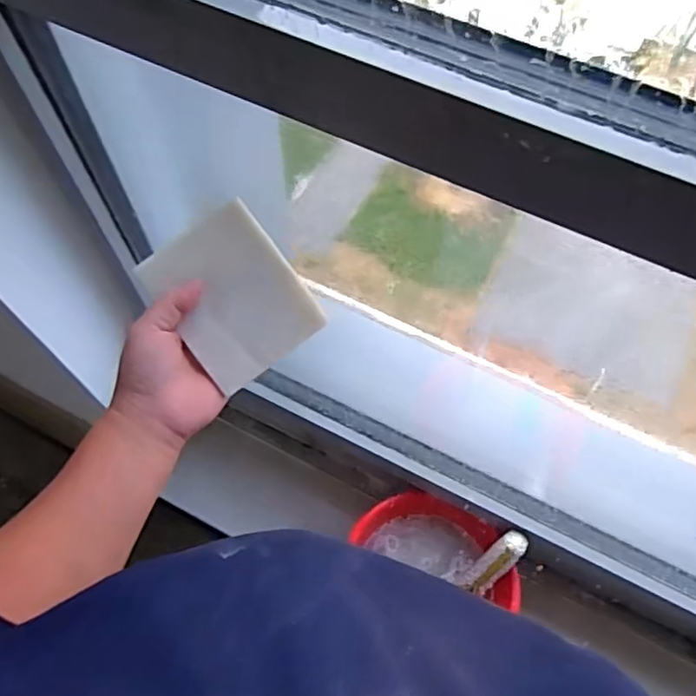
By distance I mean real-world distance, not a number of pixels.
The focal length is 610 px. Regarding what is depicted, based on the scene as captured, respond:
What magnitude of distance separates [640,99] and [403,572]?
291 millimetres

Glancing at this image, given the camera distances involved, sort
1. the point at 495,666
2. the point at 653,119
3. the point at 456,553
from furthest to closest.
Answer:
the point at 456,553 > the point at 653,119 > the point at 495,666

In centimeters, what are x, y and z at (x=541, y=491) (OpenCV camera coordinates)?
(32.3, 24.1, 101.4)

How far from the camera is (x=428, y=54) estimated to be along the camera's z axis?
0.367 metres

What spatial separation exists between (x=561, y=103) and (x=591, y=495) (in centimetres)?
89.6

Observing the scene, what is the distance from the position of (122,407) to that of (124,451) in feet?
0.101

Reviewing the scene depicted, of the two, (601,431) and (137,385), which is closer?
(137,385)

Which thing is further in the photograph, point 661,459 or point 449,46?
point 661,459

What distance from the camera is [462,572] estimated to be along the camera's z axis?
1.062 meters

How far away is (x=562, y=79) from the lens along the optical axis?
0.345m

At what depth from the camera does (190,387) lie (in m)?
0.438

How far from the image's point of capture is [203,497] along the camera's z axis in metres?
1.379

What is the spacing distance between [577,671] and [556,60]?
31.8cm

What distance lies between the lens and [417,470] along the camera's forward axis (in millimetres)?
1020

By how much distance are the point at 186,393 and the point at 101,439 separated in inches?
2.51

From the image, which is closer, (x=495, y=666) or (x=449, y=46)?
(x=495, y=666)

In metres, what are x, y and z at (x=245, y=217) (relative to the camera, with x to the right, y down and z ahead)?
(-0.078, -0.099, 0.459)

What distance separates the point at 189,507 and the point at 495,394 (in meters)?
0.723

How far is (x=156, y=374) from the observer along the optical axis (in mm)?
423

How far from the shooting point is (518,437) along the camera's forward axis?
110.9cm

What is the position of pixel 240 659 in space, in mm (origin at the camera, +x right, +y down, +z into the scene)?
(-44, 128, 249)

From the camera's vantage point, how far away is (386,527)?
1118 millimetres

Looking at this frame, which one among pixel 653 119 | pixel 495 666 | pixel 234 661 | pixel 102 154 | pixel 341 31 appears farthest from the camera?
pixel 102 154
